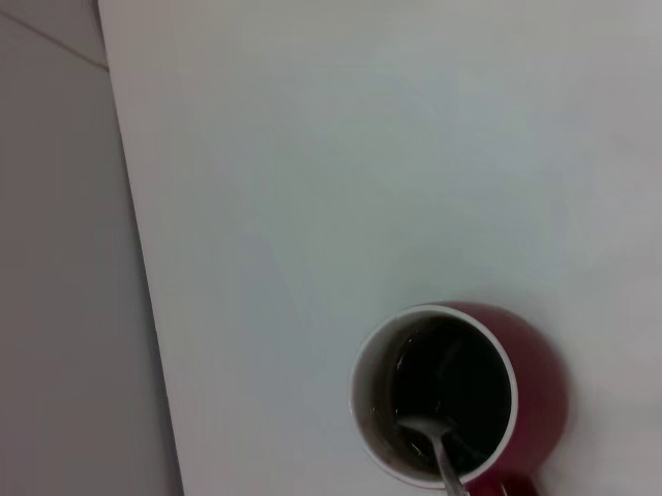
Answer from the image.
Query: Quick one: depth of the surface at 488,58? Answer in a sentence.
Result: From where the picture was taken, the surface at 488,58 is about 38.1 cm away.
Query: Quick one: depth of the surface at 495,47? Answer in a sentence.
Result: From where the picture was taken, the surface at 495,47 is about 38.0 cm away.
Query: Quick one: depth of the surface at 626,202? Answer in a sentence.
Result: From where the picture was taken, the surface at 626,202 is about 32.7 cm away.
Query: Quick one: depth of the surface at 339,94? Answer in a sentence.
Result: From where the picture was taken, the surface at 339,94 is about 43.5 cm away.
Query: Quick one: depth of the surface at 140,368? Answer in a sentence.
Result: From where the picture was taken, the surface at 140,368 is about 47.6 cm away.
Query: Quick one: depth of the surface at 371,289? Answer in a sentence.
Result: From where the picture was taken, the surface at 371,289 is about 39.5 cm away.
